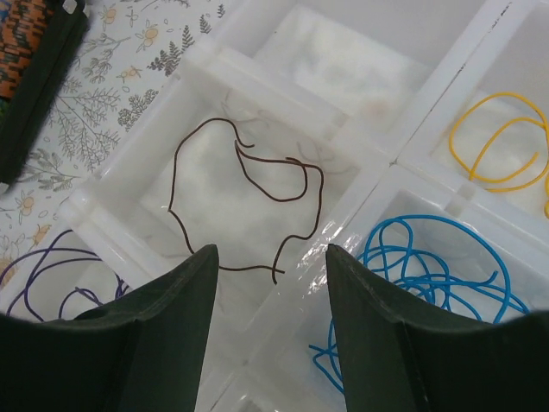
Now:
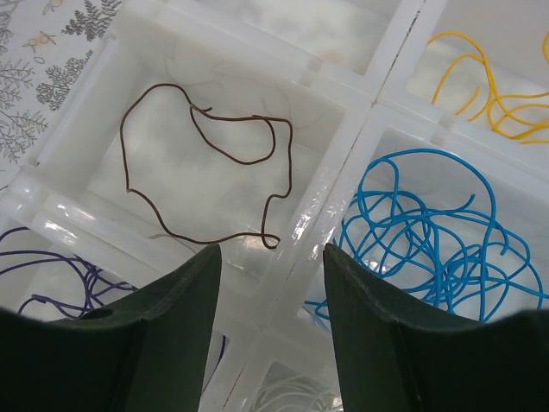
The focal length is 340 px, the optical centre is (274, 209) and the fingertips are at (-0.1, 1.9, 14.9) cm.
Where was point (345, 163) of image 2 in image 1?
[353, 218]
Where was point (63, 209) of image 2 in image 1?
[104, 222]
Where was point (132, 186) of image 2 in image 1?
[173, 207]
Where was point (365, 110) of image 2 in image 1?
[382, 169]
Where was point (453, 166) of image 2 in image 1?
[469, 238]
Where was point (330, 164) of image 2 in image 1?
[337, 218]
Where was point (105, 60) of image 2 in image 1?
[169, 96]
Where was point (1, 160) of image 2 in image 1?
[81, 168]
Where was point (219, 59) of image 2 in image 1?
[259, 107]
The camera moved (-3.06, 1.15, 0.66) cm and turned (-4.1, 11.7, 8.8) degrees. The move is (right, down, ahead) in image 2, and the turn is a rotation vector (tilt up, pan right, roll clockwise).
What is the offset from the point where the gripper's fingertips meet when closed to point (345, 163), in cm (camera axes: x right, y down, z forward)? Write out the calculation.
Match in image 1: (353, 218)
Lens distortion: small
Corrected for the turn = (353, 218) rotated by (4.1, -11.7, -8.8) degrees = (281, 187)
Shift in x = 281 - 345 = -64 px
Pixels from centre = 281 - 274 = 7 px
Depth = (focal length × move right - pixels from centre × move ahead) / shift = (340 × (-3.06) - 7 × 0.66) / (-64) = (-1040.4 - 4.62) / (-64) = -1045.02 / (-64) = 16.3 cm
Right of the camera = (x - centre x) × depth / focal length = (345 - 274) × 16.3 / 340 = 3.4 cm
Down from the camera = (y - centre y) × depth / focal length = (163 - 209) × 16.3 / 340 = -2.2 cm
From the fingertips = (right, down, depth) - fingertips = (3.4, -2.2, 16.3) - (-0.1, 1.9, 14.9) = (3.5, -4.1, 1.4) cm
Would closing now pinch that exact spot? no
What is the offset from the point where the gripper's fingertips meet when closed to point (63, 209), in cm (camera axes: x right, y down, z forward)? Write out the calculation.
Match in image 1: (104, 222)
Lens distortion: small
Corrected for the turn = (104, 222) rotated by (4.1, -11.7, -8.8) degrees = (10, 233)
Shift in x = 10 - 63 = -53 px
Pixels from centre = 10 - 274 = -264 px
Depth = (focal length × move right - pixels from centre × move ahead) / shift = (340 × (-3.06) - (-264) × 0.66) / (-53) = (-1040.4 - (-174.24)) / (-53) = -866.16 / (-53) = 16.3 cm
Right of the camera ≈ -10.3 cm
Down from the camera ≈ 0.0 cm
From the fingertips = (right, down, depth) - fingertips = (-10.3, 0.0, 16.3) - (-0.1, 1.9, 14.9) = (-10.2, -1.9, 1.4) cm
Would closing now pinch that exact spot? no
